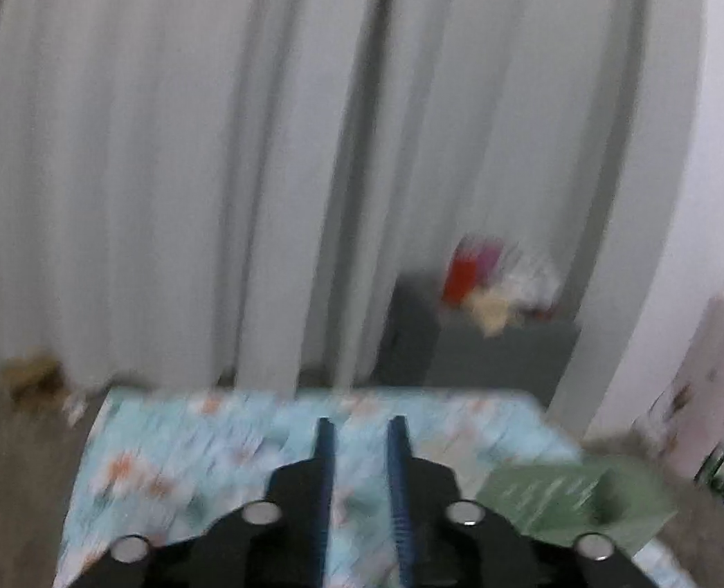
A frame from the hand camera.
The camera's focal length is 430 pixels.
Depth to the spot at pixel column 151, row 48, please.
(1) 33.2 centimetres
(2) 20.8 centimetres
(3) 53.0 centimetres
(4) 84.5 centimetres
4

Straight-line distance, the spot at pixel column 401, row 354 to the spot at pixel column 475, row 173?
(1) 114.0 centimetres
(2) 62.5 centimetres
2

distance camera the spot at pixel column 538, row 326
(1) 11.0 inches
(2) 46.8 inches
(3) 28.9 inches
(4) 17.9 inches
2

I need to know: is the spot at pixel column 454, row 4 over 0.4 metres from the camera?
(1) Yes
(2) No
1

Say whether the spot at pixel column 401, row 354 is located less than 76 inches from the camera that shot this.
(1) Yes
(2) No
1

